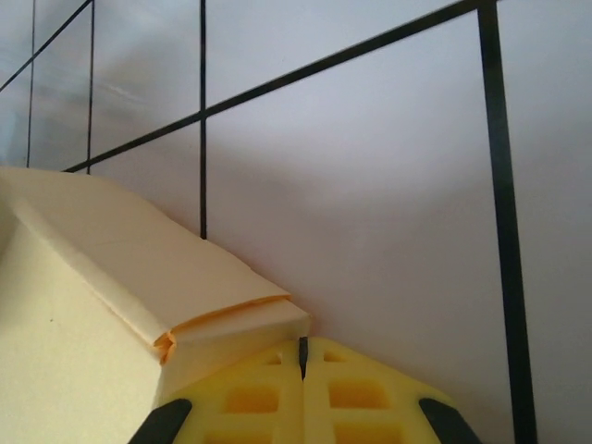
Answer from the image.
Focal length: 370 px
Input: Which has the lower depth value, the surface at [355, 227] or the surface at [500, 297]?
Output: the surface at [500, 297]
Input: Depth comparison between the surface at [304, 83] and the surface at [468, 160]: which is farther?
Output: The surface at [304, 83] lies farther out.
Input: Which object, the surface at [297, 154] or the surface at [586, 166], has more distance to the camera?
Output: My answer is the surface at [297, 154].
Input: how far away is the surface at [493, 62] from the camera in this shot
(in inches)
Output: Its depth is about 3.1 inches.
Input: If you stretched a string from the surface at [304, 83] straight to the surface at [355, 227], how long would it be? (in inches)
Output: Roughly 1.9 inches in a straight line.
